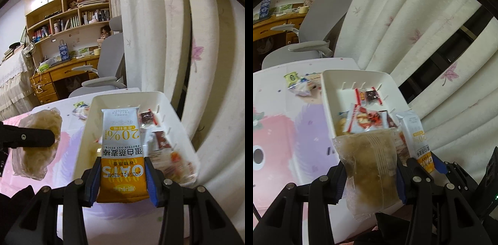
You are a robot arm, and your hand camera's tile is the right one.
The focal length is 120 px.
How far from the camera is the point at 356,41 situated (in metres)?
0.489

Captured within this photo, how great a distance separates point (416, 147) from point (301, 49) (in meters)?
0.622

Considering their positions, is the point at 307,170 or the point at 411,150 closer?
the point at 411,150

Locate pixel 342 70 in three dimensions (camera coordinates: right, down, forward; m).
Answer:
(-0.095, -0.155, 0.310)

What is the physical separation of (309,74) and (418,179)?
456mm

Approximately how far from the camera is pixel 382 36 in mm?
343

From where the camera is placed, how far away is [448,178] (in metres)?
0.148

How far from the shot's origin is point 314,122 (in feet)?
0.953

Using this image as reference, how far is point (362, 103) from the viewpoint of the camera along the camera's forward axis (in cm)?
38.1

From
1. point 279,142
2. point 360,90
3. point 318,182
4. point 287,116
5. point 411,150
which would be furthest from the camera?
point 360,90

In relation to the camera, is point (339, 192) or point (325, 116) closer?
point (339, 192)

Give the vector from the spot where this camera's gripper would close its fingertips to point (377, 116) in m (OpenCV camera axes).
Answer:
(0.013, -0.056, 0.166)

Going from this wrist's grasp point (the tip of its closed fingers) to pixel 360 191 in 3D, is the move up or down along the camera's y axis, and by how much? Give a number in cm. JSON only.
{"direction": "down", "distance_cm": 2.2}

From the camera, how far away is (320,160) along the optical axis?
0.829 ft

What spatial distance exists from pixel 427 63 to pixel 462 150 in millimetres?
414

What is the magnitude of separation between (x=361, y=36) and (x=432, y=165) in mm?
600

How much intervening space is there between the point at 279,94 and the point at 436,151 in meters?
0.539

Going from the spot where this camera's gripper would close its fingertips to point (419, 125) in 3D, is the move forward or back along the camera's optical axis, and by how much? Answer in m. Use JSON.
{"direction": "forward", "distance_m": 0.048}

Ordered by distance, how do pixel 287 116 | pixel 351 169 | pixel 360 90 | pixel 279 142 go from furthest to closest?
1. pixel 360 90
2. pixel 287 116
3. pixel 279 142
4. pixel 351 169

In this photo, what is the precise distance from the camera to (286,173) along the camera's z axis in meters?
0.197

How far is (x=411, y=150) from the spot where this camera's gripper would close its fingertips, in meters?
0.066

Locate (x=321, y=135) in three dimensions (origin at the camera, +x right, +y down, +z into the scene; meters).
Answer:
(-0.143, 0.034, 0.284)

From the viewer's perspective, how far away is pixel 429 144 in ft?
0.997

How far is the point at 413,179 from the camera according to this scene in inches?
2.92

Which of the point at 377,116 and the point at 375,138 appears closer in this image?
the point at 375,138

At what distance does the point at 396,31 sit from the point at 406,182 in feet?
1.294

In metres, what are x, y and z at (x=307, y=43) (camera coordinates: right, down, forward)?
(-0.340, -0.415, 0.412)
